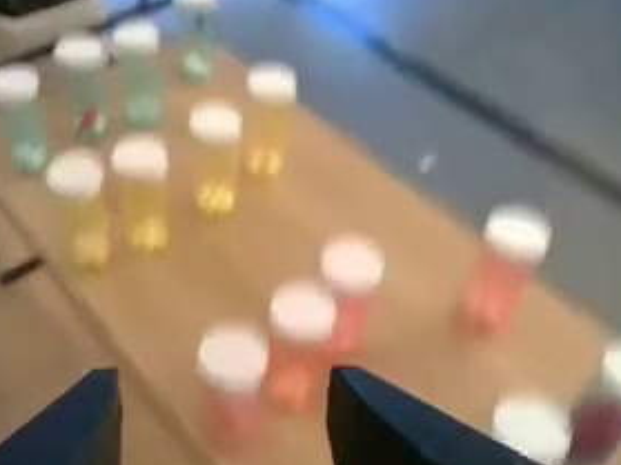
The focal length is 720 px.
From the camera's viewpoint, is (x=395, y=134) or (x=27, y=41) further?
(x=395, y=134)

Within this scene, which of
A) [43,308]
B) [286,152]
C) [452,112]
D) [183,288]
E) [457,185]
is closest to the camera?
[183,288]

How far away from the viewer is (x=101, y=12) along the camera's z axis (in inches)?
22.94

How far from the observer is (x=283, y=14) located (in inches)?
95.39

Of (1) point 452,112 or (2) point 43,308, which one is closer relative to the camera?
(2) point 43,308

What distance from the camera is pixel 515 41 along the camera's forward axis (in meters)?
2.390

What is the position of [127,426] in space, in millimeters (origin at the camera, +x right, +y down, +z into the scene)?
(-122, 130, 466)

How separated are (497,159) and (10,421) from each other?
5.637ft

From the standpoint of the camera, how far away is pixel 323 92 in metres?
2.151

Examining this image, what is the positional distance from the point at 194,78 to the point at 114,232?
0.149 meters

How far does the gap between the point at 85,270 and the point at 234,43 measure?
202.0cm

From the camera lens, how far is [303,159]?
1.468ft

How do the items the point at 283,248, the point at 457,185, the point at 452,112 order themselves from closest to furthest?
1. the point at 283,248
2. the point at 457,185
3. the point at 452,112

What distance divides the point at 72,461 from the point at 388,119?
6.761 ft

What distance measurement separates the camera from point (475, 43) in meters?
2.377

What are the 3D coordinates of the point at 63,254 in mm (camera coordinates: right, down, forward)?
(-133, 12, 373)

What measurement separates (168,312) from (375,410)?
27.7 centimetres

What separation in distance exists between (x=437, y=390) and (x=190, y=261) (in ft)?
0.456

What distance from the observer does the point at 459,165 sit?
77.72 inches

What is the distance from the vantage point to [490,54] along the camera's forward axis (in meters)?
2.335

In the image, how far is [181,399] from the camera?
323 mm

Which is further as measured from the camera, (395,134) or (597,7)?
(597,7)

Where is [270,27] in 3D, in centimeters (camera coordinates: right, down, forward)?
(-13.9, -65.3, 235.8)
